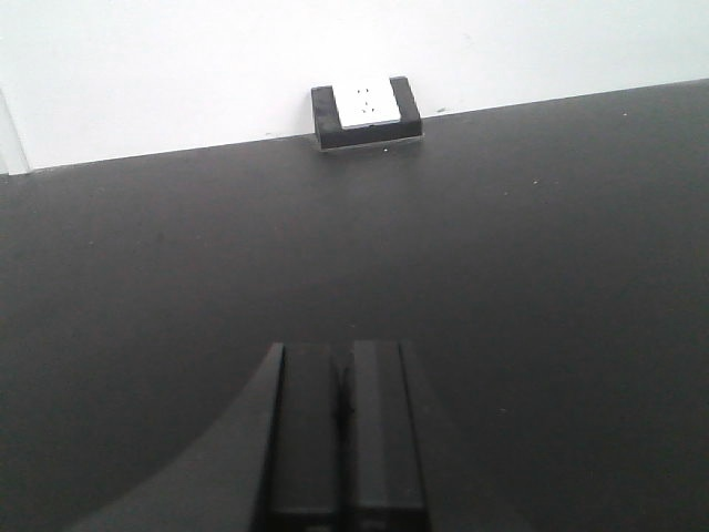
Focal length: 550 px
Question: Say the depth of point (x=41, y=177). Answer in inches.
Answer: roughly 30.7 inches

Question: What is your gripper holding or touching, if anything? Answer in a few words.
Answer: Nothing, it's empty

Question: Estimate how far from the lens the socket box near (x=367, y=109) is. Answer in inches.
Answer: roughly 30.7 inches

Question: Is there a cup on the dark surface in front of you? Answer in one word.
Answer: No

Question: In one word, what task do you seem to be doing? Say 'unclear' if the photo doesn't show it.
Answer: Unclear

Question: Is point (x=519, y=309) further away from the camera than point (x=290, y=137)?
Answer: no

